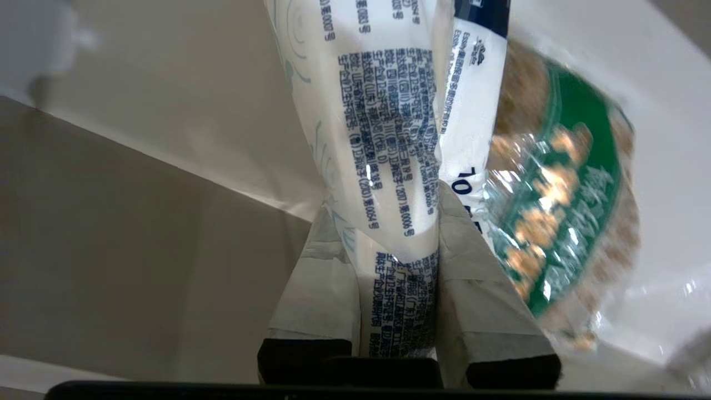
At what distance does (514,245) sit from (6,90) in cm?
34.0

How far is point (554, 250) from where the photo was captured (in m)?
0.227

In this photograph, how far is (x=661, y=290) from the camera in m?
0.400

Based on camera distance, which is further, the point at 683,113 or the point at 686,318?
the point at 686,318

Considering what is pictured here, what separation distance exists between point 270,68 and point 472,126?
157 mm

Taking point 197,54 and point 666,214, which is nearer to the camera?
point 197,54

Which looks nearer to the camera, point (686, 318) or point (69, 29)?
point (69, 29)

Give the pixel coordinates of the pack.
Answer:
[377,111]

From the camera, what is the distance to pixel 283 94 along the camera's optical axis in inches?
9.76

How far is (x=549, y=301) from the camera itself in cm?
23.5

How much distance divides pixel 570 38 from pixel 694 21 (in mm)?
90

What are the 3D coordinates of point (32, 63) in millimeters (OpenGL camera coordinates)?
(-204, 89, -222)

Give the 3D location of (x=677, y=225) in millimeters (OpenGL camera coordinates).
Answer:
(316, -21, -353)

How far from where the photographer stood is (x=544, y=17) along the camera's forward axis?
0.240 meters

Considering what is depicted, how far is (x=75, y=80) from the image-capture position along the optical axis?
0.229 m

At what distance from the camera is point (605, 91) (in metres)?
0.272

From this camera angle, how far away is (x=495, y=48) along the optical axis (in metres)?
0.124

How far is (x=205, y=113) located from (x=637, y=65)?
1.038 feet
